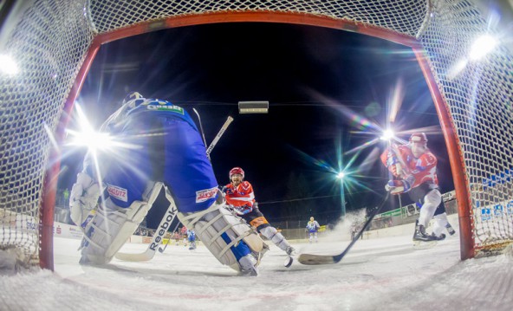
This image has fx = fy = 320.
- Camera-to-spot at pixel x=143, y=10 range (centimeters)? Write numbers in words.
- Two hundred thirteen centimetres.
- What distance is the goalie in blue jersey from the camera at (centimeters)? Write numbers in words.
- Two hundred seventeen centimetres.
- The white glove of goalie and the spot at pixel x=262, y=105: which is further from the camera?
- The spot at pixel x=262, y=105.
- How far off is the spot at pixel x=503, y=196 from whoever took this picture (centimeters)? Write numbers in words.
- Two hundred two centimetres.
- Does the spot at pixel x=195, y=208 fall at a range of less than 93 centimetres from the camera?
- No.
